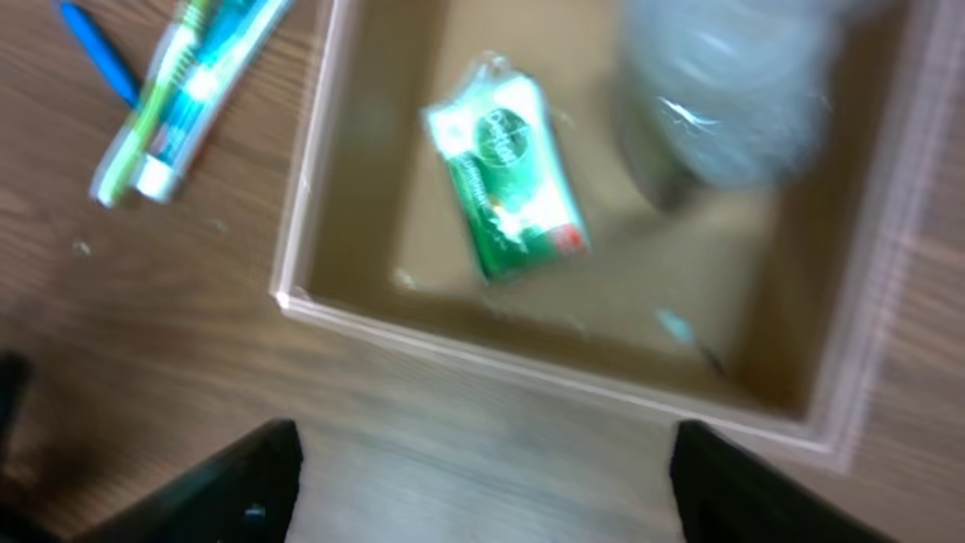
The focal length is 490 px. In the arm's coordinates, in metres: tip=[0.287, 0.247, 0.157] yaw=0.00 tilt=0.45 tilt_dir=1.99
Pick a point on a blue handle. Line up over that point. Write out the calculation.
Blue handle: at (101, 52)
Spot straight below the gripper: (540, 329)
Error right in the picture ~ -0.268 m
Error up in the picture ~ 0.163 m
Picture right, in the arm's axes = (cos(yaw), sin(yaw)) = (cos(0.00), sin(0.00)) = (1.000, 0.000)
Picture up, in the arm's axes = (-sin(yaw), cos(yaw)) = (0.000, 1.000)
Move = error right * picture right + error up * picture up = -0.268 * (1.000, 0.000) + 0.163 * (0.000, 1.000) = (-0.268, 0.163) m
Goal = tip + move = (0.287, 0.247) + (-0.268, 0.163) = (0.019, 0.410) m
Distance to move = sqrt((-0.268)**2 + 0.163**2) = 0.314 m
Lined up to begin with (within 0.02 m)? 0.314 >= 0.02, so no
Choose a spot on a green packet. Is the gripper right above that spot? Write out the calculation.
Green packet: at (487, 127)
Spot straight below the gripper: (540, 329)
Error right in the picture ~ -0.028 m
Error up in the picture ~ 0.106 m
Picture right, in the arm's axes = (cos(yaw), sin(yaw)) = (cos(0.00), sin(0.00)) = (1.000, 0.000)
Picture up, in the arm's axes = (-sin(yaw), cos(yaw)) = (0.000, 1.000)
Move = error right * picture right + error up * picture up = -0.028 * (1.000, 0.000) + 0.106 * (0.000, 1.000) = (-0.028, 0.106) m
Goal = tip + move = (0.287, 0.247) + (-0.028, 0.106) = (0.259, 0.353) m
Distance to move = sqrt((-0.028)**2 + 0.106**2) = 0.110 m
Lined up (within 0.02 m)? 0.110 >= 0.02, so no
